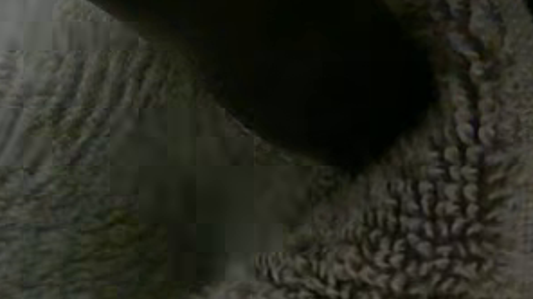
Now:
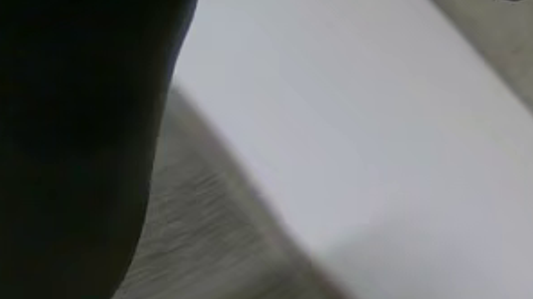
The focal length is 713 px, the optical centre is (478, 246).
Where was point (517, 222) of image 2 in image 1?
out of view
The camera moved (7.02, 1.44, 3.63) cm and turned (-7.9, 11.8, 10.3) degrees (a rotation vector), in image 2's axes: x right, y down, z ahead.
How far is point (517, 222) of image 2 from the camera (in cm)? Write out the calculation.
In image 1: out of view, so can't triangulate
Estimated depth ≈ 45.4 cm
